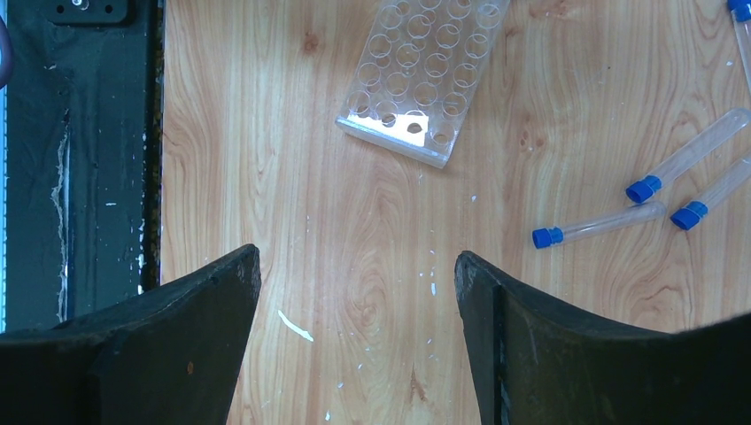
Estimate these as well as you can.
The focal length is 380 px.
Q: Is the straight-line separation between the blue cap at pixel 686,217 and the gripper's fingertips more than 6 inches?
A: Yes
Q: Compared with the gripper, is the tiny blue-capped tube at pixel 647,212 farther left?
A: No
